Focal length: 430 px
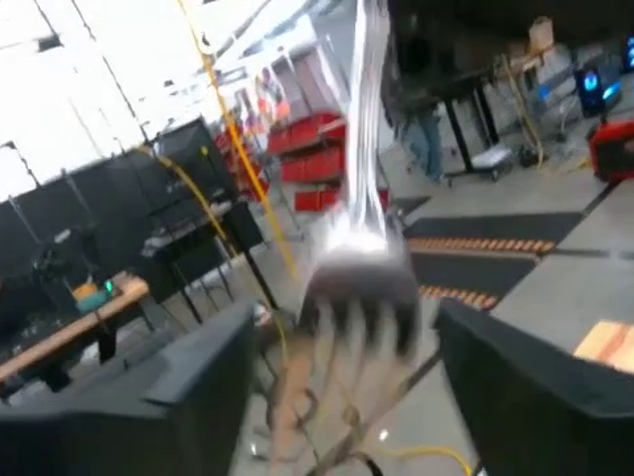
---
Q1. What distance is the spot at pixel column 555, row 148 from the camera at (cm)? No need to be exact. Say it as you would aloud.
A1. Three hundred ninety-six centimetres

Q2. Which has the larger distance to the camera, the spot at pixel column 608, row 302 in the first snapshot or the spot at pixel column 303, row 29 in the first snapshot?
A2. The spot at pixel column 303, row 29 in the first snapshot

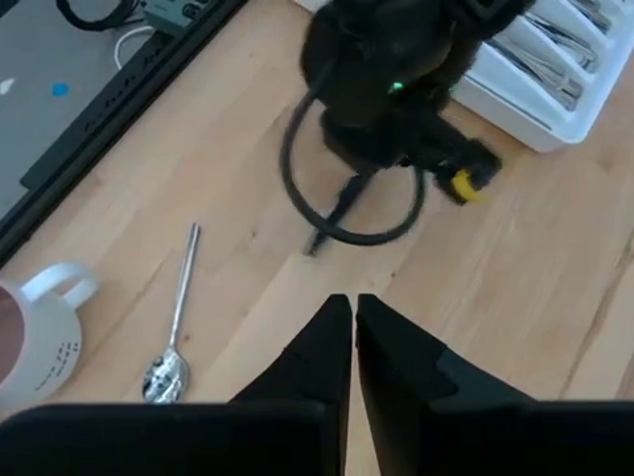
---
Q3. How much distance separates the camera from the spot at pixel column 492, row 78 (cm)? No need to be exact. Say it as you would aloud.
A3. Forty-six centimetres

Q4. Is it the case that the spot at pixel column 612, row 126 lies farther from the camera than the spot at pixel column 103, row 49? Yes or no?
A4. No

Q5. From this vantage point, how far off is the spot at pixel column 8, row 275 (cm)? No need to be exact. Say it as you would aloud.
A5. Thirty-eight centimetres

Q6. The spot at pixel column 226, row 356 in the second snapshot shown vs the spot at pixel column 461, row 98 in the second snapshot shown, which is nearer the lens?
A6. The spot at pixel column 226, row 356 in the second snapshot shown

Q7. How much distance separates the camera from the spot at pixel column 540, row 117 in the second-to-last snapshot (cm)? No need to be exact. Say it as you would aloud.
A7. Four hundred twenty-seven centimetres

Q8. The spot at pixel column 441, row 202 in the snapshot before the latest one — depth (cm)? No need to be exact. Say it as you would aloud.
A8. Four hundred five centimetres

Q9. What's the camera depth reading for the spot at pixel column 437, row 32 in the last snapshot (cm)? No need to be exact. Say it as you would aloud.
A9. Twenty-two centimetres

